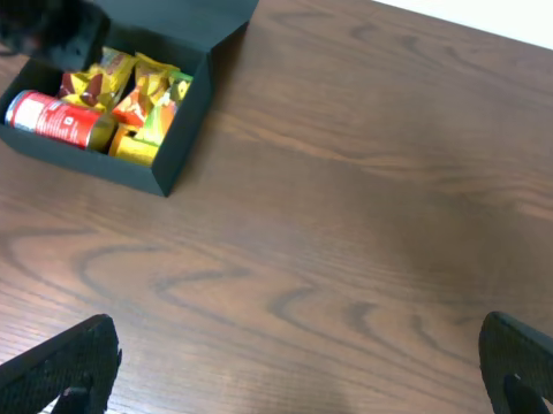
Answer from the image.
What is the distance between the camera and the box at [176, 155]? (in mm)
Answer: 475 mm
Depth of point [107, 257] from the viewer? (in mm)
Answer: 451 mm
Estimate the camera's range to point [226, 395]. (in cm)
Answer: 40.6 cm
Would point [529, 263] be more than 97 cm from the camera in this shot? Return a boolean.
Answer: false
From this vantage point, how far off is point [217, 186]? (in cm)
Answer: 49.6 cm
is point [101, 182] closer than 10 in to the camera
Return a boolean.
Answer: false
